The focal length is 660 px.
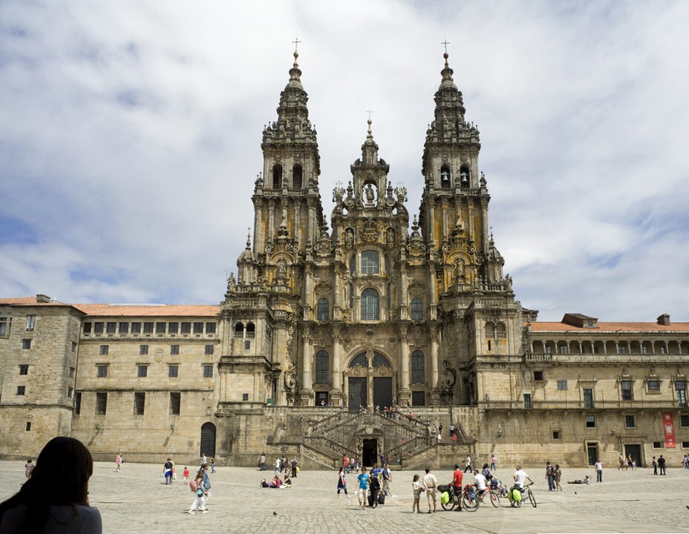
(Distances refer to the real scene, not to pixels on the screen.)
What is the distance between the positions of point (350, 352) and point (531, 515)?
154 feet

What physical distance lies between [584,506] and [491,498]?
3735mm

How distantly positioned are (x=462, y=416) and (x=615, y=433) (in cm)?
1378

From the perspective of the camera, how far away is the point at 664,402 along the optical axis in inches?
2414

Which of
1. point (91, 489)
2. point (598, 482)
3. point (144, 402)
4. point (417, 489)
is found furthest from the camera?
point (144, 402)

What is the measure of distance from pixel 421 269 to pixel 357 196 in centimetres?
1123

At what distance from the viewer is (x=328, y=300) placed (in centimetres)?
7106

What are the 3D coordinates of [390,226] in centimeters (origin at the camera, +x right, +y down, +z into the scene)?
(502, -445, 7300)

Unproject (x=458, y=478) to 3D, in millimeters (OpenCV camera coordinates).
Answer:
(4299, 7967, 25031)

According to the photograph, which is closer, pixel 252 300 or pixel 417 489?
pixel 417 489

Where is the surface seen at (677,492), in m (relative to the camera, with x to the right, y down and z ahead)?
(16.34, 11.09, 32.56)

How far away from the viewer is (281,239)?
7225 centimetres

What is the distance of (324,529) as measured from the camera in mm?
19438

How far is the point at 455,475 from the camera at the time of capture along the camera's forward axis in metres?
25.3

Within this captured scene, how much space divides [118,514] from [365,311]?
4922 cm

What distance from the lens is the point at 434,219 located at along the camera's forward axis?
7369 cm

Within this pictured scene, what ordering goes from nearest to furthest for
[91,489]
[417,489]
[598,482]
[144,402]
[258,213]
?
[417,489] → [91,489] → [598,482] → [144,402] → [258,213]

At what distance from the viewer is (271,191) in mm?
74875

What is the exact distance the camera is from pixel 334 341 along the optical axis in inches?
2697

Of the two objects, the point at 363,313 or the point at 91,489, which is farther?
the point at 363,313

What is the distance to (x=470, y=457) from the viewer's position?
52156 millimetres

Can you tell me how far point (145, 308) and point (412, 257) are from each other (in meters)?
28.1
